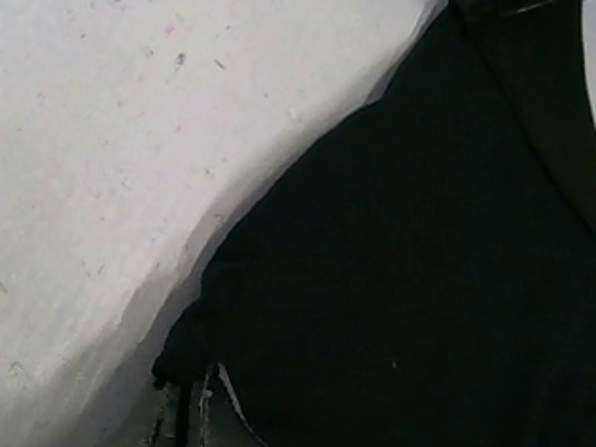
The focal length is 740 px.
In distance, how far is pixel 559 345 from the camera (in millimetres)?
243

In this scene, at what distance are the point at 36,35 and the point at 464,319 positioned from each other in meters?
0.139

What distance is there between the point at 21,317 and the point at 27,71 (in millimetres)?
49

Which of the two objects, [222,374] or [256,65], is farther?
[256,65]

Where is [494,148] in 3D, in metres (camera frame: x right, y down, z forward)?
(0.062, -0.024, 0.242)

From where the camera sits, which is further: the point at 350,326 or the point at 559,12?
the point at 559,12

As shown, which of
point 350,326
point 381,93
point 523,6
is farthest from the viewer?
point 523,6

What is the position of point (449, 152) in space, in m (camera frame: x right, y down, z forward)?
(0.045, -0.021, 0.226)

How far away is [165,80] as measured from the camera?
0.165 m

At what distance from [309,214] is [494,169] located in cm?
8.3

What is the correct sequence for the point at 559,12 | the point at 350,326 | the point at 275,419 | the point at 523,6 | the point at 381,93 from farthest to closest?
the point at 559,12 > the point at 523,6 > the point at 381,93 > the point at 350,326 > the point at 275,419

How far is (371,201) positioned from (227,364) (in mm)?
65

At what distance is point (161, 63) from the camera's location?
0.165 m

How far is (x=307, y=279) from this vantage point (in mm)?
178

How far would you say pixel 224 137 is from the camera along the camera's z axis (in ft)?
0.567

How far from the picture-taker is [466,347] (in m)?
0.214

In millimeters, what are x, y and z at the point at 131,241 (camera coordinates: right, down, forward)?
(-35, 4, 150)

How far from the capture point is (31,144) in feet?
0.459

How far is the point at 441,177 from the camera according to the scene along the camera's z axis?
222 millimetres

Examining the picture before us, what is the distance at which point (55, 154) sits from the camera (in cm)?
14.3

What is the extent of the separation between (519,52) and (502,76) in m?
0.015

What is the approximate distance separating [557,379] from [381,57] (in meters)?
0.114

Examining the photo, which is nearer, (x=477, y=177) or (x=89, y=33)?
(x=89, y=33)
